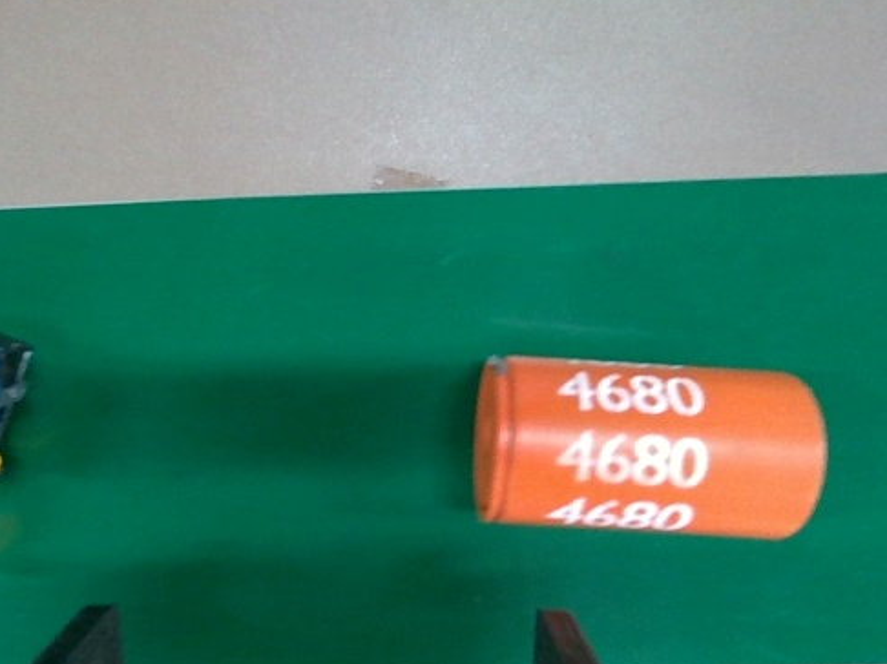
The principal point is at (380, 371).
Find x, y, z, in m, such that the orange cylinder is at the fingertip point plus (x, y, z) along the camera axes x right, y up, z backward.
0.065, 0.042, -0.007
